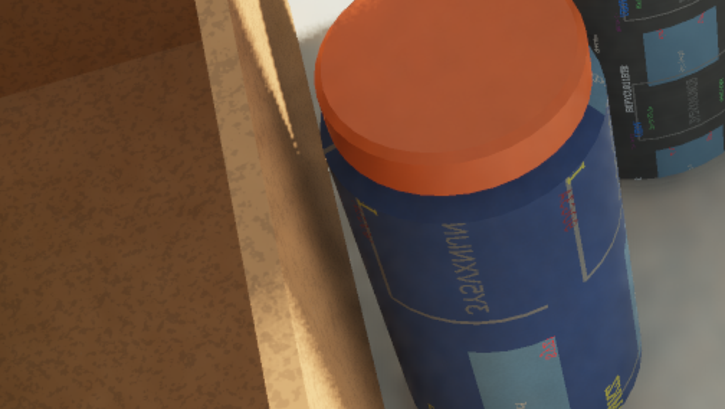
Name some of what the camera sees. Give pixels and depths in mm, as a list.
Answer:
- jar (485,200): 372 mm

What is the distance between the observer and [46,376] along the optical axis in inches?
20.26

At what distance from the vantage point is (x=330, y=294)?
0.405 metres

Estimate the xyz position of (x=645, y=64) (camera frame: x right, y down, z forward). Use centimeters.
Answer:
(8.0, -4.0, 46.7)

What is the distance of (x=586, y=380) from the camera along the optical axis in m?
0.438

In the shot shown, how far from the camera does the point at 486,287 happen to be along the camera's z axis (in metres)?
0.393

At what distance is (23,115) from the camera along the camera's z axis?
0.586m

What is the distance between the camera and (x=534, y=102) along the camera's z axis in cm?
36.4

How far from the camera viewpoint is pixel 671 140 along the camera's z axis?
494mm

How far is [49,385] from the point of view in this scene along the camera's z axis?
0.512m

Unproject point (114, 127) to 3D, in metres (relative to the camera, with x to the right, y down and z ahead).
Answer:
(-0.086, -0.027, 0.573)
